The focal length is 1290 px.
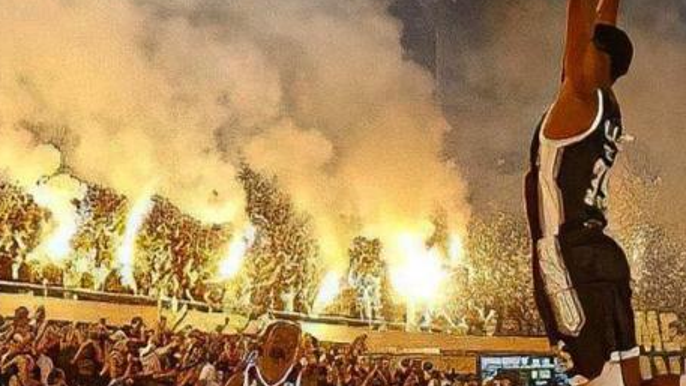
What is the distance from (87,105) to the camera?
20671 millimetres

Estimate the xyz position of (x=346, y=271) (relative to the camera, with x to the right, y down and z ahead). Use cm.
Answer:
(6, 152, 2491)

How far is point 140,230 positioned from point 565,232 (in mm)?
17488

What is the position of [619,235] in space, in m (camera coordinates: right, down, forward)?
(6.41, 0.98, 29.80)

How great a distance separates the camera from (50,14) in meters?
20.5

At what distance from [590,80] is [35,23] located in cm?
1732

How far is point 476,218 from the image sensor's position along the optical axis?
92.4 feet

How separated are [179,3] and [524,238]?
10.6 metres

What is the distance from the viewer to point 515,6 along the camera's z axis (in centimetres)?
2895

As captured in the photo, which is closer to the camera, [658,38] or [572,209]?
[572,209]

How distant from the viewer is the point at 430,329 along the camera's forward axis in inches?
1039

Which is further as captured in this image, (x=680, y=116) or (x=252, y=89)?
(x=680, y=116)

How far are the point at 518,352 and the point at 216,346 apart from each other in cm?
1049

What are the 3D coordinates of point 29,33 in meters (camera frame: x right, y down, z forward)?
(-4.89, -2.48, 20.14)

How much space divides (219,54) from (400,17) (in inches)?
198

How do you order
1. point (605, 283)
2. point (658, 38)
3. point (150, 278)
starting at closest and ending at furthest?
point (605, 283) → point (150, 278) → point (658, 38)

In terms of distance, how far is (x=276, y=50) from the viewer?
2434 cm

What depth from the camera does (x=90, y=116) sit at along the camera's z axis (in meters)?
20.7

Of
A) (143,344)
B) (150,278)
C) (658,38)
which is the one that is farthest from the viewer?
(658,38)

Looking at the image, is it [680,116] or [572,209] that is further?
[680,116]

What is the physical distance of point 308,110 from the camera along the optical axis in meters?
24.8

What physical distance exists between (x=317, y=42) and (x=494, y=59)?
5.15 meters

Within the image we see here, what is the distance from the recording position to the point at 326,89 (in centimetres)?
2515
